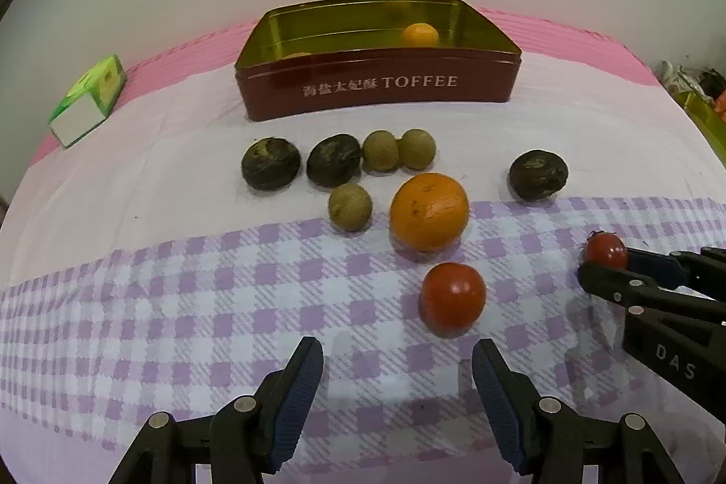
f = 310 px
To crop the small orange at (429,213) out of the photo while keeping the red tomato at (454,293), which edge should you trim from: top or bottom?
A. bottom
B. top
Answer:
B
Sweeping a ruler's edge bottom-to-top across the picture, which object does it meet first, the red tomato at (454,293) or the small orange at (429,213)?
A. the small orange
B. the red tomato
Answer:
B
